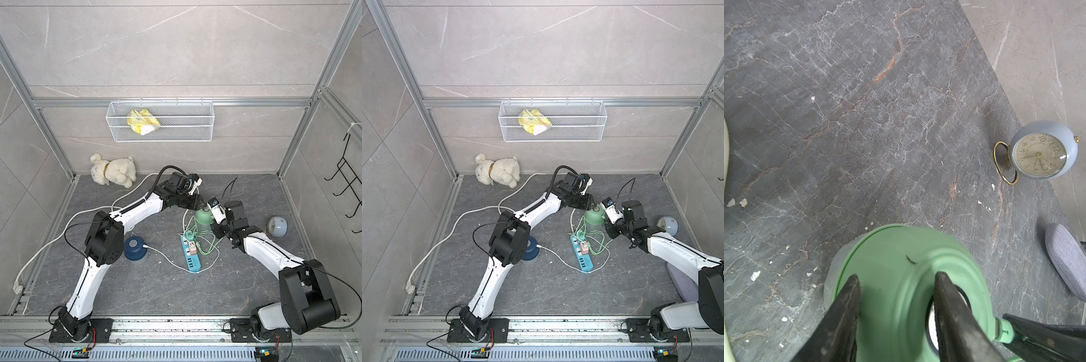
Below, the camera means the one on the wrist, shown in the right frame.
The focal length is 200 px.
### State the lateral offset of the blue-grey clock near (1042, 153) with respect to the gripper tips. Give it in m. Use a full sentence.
The TCP must translate sideways to align with the blue-grey clock near (1042, 153), by 0.218 m to the right.

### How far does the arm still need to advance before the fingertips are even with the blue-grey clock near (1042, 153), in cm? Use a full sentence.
Along the gripper's pointing direction, the blue-grey clock near (1042, 153) lies ahead of the fingertips by 22.2 cm.

